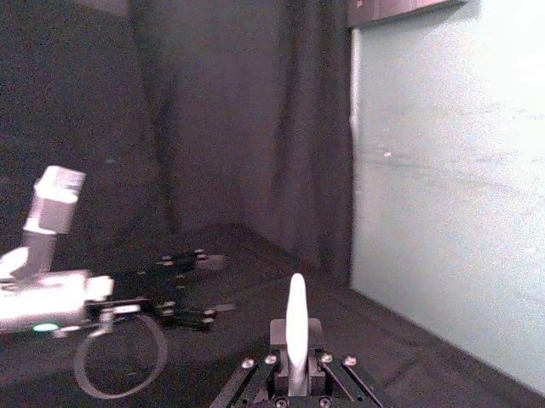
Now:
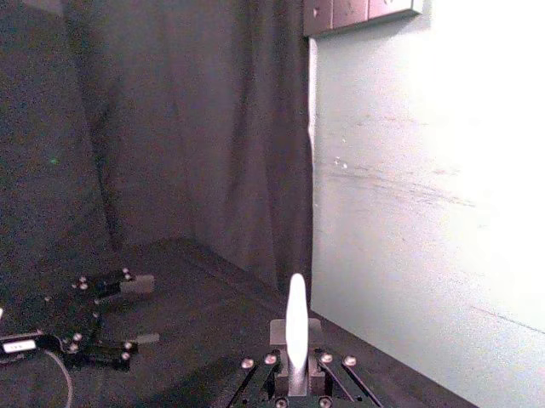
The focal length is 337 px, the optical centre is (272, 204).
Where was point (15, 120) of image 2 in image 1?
[91, 119]
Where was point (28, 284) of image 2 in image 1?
[105, 262]
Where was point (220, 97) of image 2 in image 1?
[267, 90]
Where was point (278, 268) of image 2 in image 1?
[320, 250]
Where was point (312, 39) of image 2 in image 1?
[355, 30]
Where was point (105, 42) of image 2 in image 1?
[164, 44]
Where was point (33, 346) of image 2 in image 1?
[138, 309]
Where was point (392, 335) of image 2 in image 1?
[432, 317]
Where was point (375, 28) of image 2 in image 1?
[420, 18]
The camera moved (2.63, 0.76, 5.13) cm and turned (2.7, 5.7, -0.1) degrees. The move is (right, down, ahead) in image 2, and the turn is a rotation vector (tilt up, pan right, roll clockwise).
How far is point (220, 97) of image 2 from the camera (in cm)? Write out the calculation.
Match in image 1: (267, 90)
Lens distortion: small
Corrected for the turn = (267, 90) rotated by (-2.7, -5.7, 0.1) degrees = (234, 107)
Parallax in x = 234 - 220 = 14 px
Pixels from centre = 234 - 272 = -38 px
Depth = (focal length × move right - pixels from centre × move ahead) / parallax = (337 × 2.63 - (-38) × 5.13) / 14 = (886.31 - (-194.94)) / 14 = 1081.25 / 14 = 77.2 cm
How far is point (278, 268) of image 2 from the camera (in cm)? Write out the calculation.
Match in image 1: (320, 250)
Lens distortion: small
Corrected for the turn = (320, 250) rotated by (-2.7, -5.7, 0.1) degrees = (286, 266)
Parallax in x = 286 - 278 = 8 px, too small to triangulate
Depth ≈ 90.5 cm
